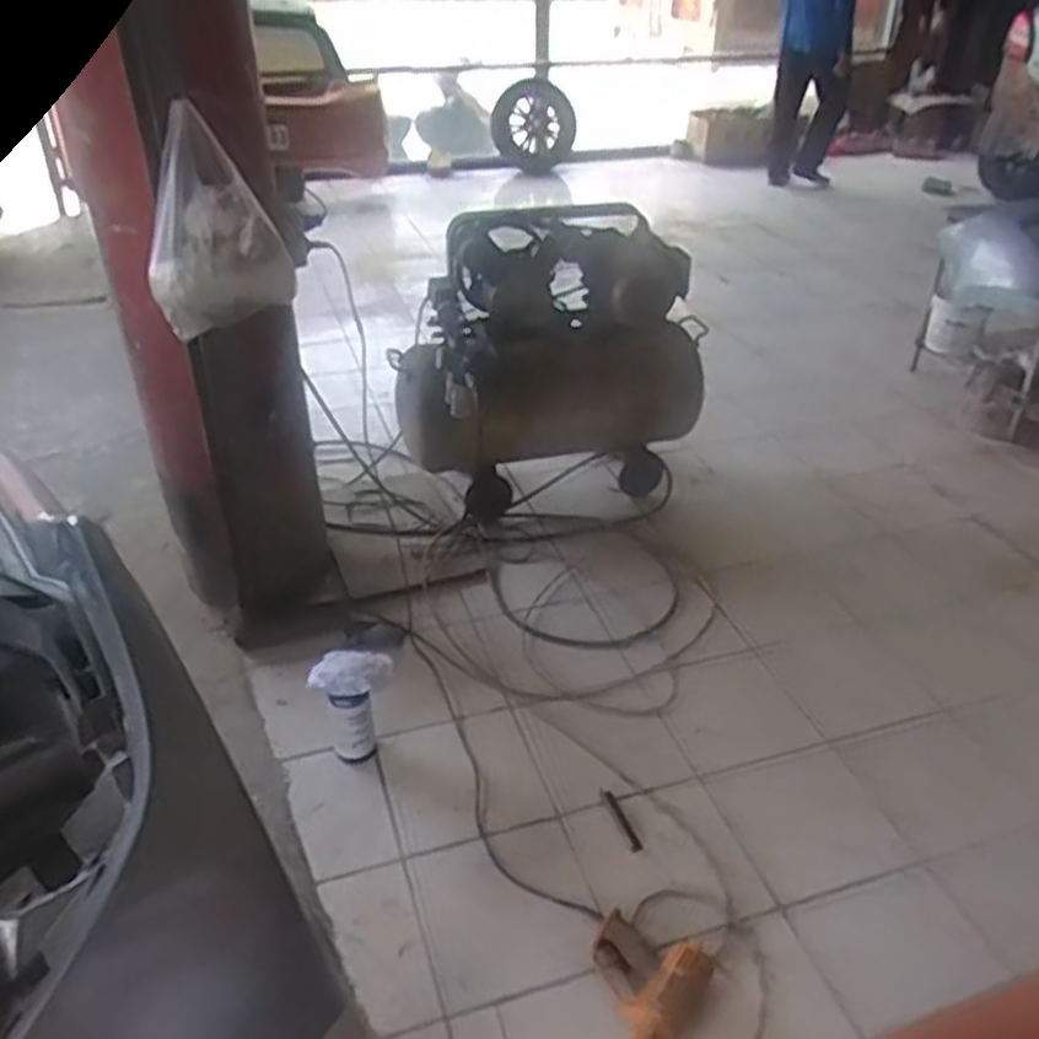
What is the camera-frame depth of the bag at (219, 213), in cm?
173.7
